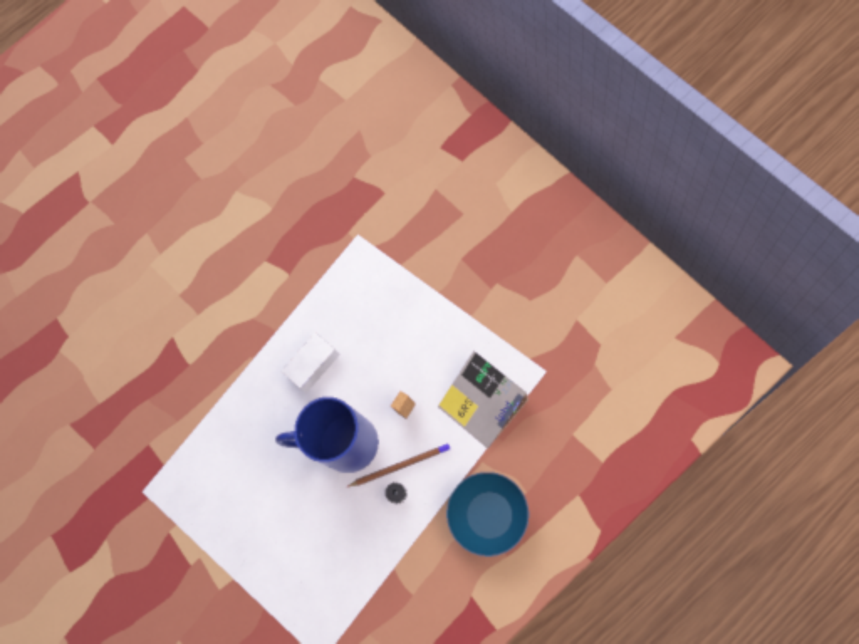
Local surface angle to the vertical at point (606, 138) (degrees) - 0°
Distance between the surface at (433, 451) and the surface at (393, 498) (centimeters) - 7cm
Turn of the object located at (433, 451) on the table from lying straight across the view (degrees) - 20°
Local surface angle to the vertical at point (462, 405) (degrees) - 59°
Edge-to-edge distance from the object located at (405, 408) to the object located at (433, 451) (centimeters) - 5cm
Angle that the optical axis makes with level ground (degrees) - 71°
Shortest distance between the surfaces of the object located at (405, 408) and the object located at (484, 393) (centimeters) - 3cm
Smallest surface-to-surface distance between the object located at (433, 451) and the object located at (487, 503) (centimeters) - 5cm
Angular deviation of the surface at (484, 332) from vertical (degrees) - 88°
